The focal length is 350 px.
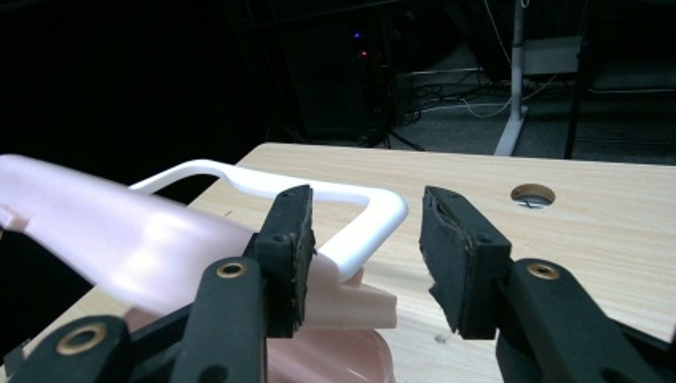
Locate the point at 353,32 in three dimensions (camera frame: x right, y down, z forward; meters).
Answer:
(0.069, -0.696, 1.522)

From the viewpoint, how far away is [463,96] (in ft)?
6.589

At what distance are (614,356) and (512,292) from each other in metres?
0.020

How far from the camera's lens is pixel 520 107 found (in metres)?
1.581

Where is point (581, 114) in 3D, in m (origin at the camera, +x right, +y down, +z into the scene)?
(1.125, -0.355, 1.588)

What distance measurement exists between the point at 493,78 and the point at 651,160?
899 millimetres

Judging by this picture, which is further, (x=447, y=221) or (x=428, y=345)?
(x=428, y=345)

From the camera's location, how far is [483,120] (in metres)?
1.760

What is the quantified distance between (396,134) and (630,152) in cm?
97.5

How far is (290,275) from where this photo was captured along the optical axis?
2.91 inches

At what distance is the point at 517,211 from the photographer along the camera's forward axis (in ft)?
1.381

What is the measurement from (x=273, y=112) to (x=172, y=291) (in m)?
1.560

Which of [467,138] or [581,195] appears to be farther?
[467,138]

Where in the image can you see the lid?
[120,240]

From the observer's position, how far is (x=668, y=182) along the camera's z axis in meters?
0.394

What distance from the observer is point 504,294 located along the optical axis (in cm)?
7.1

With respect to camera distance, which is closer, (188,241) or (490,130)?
(188,241)

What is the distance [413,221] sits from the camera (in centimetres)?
45.7
